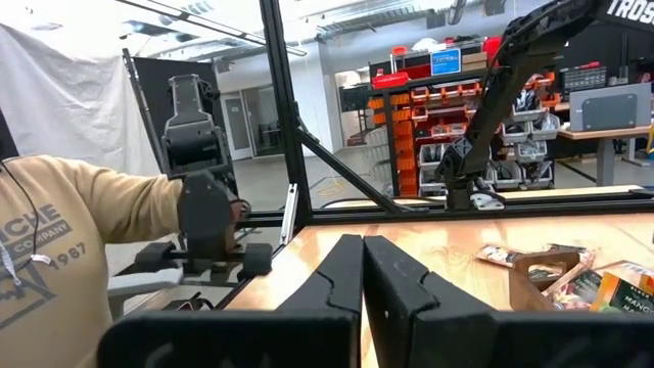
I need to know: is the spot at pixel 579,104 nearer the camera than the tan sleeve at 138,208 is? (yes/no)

No

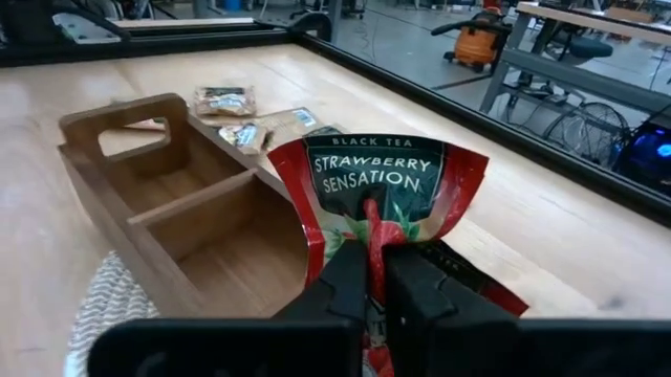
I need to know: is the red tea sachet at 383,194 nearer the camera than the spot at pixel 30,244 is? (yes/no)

Yes

